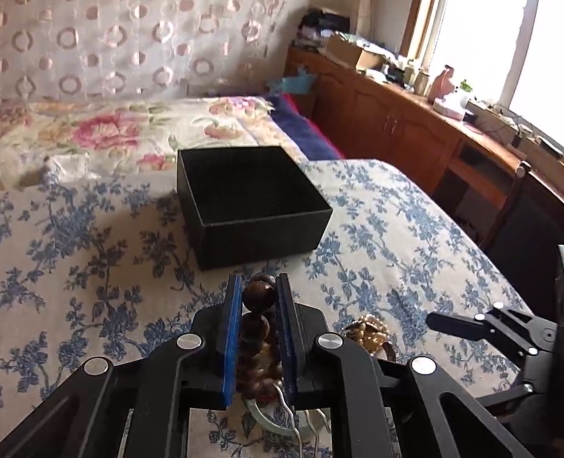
<question>Estimate depth: the spot at pixel (x=78, y=388).</question>
<answer>0.2ft.</answer>
<question>For this image, determine the depth of the spot at pixel (x=322, y=113).</question>
<answer>6.3ft.</answer>
<question>How far does the spot at pixel (x=78, y=388) sit from the spot at pixel (x=409, y=56)?</question>
<answer>7.3ft.</answer>
<question>How far is the spot at pixel (x=439, y=346) from me, looking through this camera?</question>
<answer>0.9ft.</answer>
<question>For this image, is the camera closer to the spot at pixel (x=127, y=7) or not, when compared with the spot at pixel (x=409, y=56)? Write 1 for yes and 0 for no.</question>
<answer>1</answer>
<question>How far from the camera would you say the spot at pixel (x=449, y=140) is?</question>
<answer>4.0ft.</answer>
<question>Guess how far the spot at pixel (x=117, y=228) is from the lens.</question>
<answer>0.9ft.</answer>
